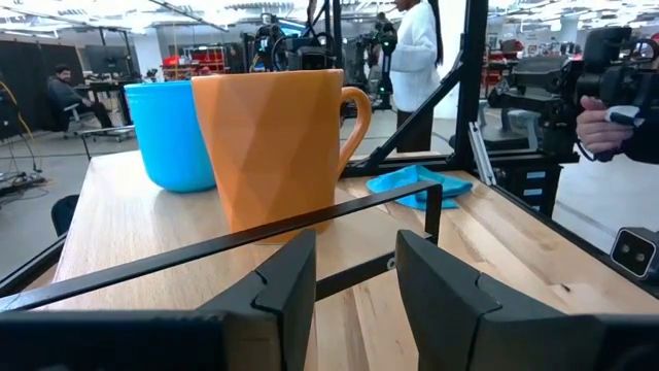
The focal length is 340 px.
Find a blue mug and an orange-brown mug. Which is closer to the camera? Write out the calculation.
Blue mug: at (169, 134), depth ≈ 27.8 cm
Orange-brown mug: at (275, 134), depth ≈ 17.4 cm
Depths: 17.4 < 27.8
Closer to the camera: orange-brown mug
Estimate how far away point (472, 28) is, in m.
0.69
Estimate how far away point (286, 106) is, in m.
0.17
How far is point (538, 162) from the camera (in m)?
0.79
